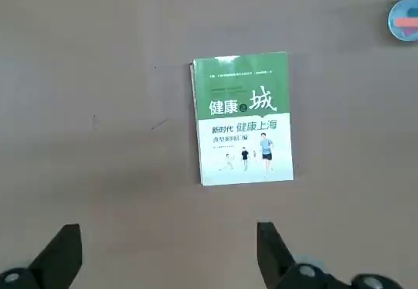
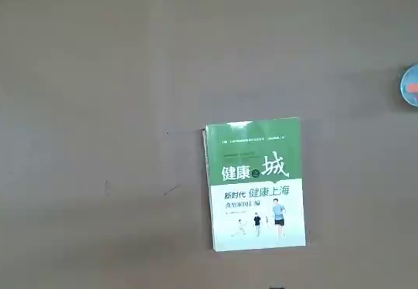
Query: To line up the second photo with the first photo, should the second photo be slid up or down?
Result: Up
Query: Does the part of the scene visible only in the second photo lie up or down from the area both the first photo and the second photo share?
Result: Up
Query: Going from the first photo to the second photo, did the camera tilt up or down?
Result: Up
